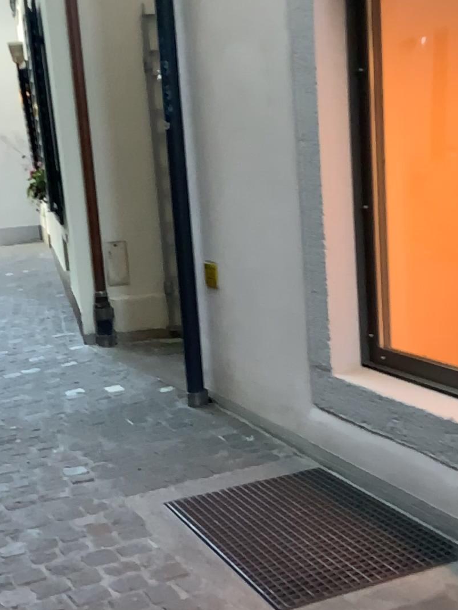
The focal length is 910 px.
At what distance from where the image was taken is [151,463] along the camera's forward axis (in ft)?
12.2

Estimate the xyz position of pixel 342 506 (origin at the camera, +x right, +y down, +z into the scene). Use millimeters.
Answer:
(395, 700, 3140)

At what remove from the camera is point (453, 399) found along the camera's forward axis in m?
2.86

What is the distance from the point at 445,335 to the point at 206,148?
4.56 ft

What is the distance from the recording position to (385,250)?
133 inches

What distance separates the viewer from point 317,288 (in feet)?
11.1

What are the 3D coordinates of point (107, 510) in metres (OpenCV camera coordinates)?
(-0.43, 0.74, 3.23)

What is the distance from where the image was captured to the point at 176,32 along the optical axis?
13.8 feet

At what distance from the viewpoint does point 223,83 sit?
3.88 metres

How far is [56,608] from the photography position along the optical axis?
8.24 ft

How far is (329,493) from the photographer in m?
3.27

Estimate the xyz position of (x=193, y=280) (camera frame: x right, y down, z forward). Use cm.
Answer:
(-17, -12, 439)

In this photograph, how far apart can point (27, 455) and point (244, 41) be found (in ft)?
6.43

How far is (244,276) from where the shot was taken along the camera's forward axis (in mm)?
3948
